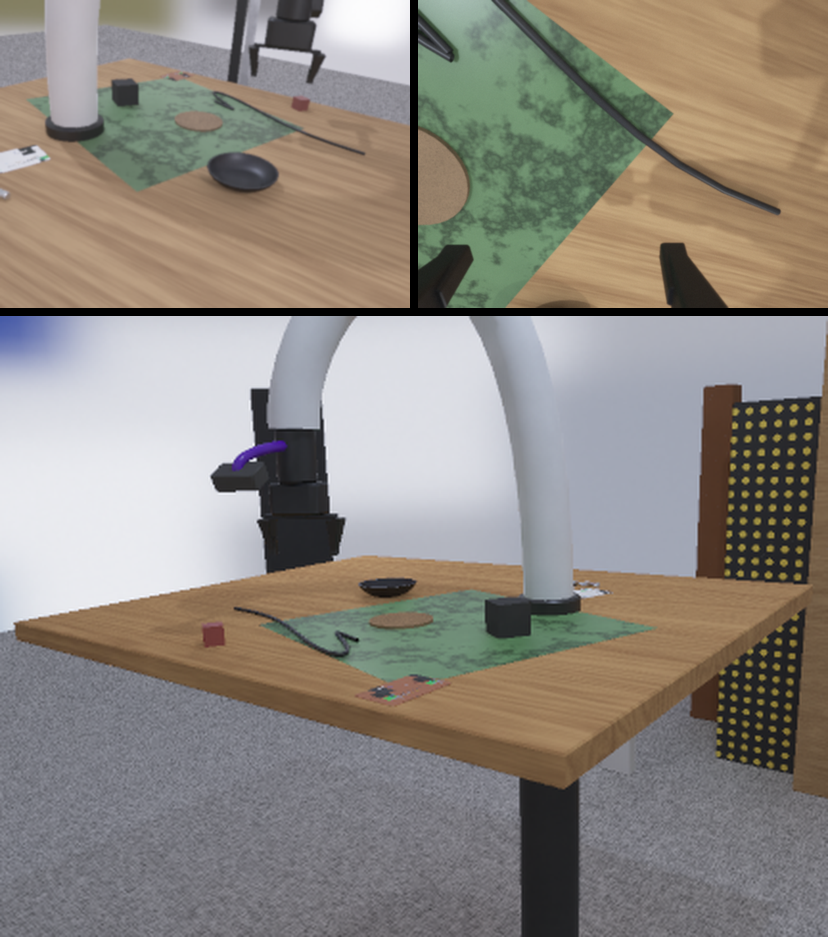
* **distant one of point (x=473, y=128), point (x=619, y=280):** Point (x=619, y=280).
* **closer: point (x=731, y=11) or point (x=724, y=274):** Point (x=731, y=11).
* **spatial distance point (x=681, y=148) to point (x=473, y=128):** 6in.
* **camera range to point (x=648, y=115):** 8in.
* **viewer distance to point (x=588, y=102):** 8in.
